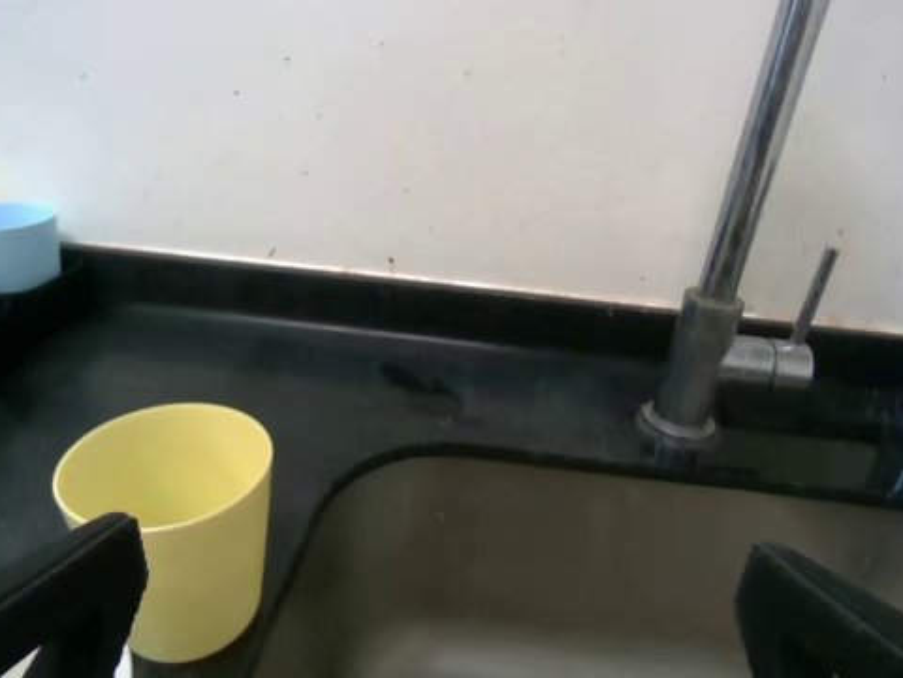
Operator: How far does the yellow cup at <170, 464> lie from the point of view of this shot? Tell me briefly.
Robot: Roughly 263 mm from the viewpoint.
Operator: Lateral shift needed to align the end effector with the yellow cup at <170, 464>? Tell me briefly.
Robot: 126 mm to the left, more or less.
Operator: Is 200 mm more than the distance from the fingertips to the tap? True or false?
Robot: false
